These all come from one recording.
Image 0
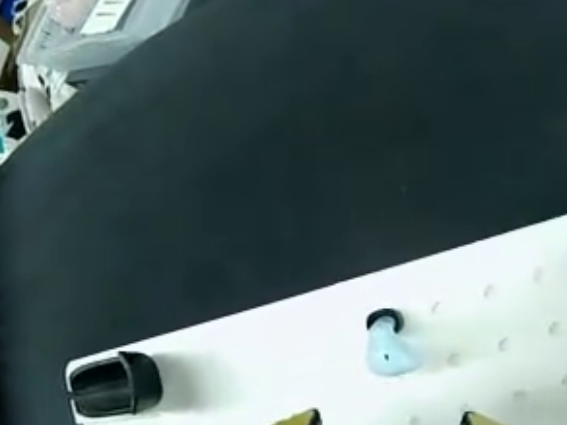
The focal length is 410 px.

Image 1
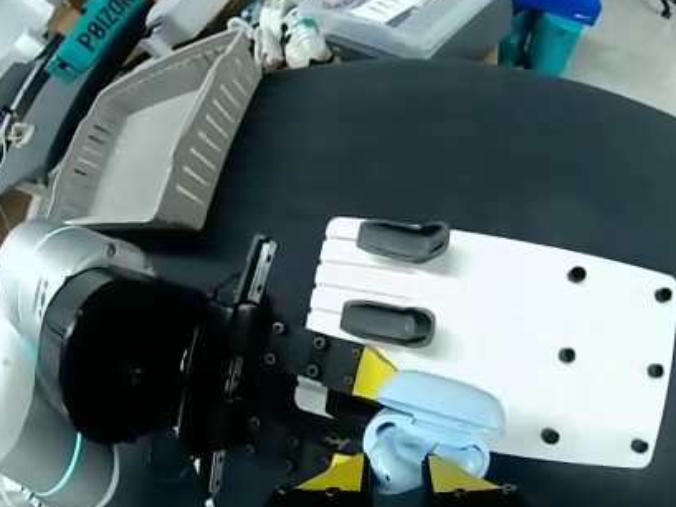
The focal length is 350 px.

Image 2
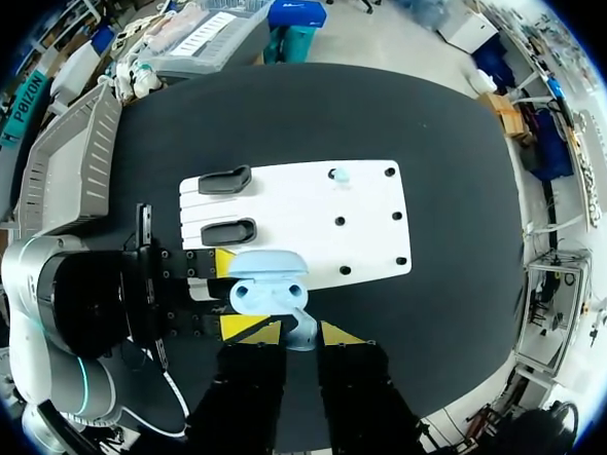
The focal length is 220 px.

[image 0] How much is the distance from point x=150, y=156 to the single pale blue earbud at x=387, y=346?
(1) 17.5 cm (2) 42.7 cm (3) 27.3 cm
1
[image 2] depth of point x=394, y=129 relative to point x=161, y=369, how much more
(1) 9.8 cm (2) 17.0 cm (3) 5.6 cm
2
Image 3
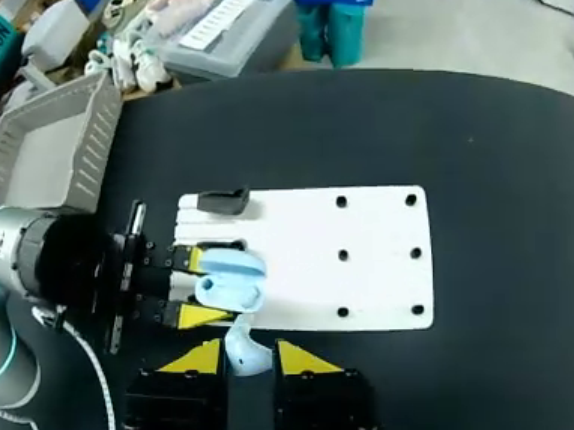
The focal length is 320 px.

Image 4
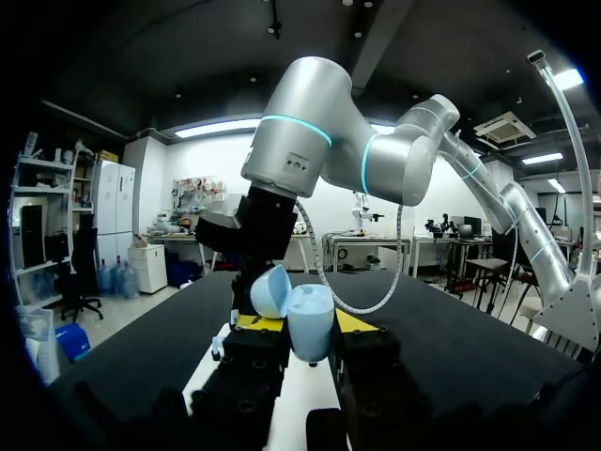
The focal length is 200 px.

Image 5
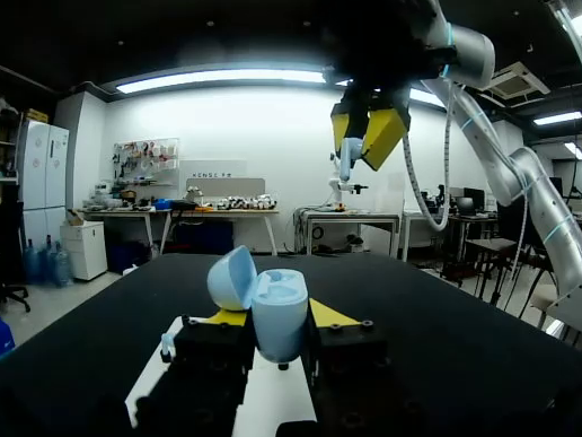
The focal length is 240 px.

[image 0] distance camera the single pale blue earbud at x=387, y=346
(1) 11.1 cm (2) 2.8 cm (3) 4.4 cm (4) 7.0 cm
1
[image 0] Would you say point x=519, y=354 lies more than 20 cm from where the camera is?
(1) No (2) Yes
1
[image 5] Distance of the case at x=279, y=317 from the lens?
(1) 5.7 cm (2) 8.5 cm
2
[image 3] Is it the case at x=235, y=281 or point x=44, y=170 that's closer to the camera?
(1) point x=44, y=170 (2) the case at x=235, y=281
2
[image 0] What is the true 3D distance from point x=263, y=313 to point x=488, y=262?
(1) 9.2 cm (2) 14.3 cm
1
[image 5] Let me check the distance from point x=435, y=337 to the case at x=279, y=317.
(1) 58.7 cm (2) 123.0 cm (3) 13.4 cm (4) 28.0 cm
4
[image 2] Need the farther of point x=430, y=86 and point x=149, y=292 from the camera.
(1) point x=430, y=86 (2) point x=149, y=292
1
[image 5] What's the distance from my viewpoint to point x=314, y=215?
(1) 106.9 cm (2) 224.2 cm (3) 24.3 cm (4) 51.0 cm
2
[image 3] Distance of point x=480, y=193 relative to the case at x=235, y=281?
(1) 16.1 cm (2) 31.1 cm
2
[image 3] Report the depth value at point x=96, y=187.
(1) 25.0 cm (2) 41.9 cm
2
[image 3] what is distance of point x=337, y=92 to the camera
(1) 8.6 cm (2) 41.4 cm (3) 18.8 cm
2
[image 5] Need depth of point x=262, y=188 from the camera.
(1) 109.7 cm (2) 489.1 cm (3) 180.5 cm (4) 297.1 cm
4
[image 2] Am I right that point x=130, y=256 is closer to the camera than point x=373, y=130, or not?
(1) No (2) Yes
2
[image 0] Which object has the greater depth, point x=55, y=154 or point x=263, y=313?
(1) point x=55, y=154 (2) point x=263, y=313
1
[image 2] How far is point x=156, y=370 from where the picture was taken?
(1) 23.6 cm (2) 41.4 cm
1
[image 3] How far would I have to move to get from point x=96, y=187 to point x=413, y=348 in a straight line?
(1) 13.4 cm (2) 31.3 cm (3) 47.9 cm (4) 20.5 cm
3
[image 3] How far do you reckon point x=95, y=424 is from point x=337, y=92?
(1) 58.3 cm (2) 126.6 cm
1
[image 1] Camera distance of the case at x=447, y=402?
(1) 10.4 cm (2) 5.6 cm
1
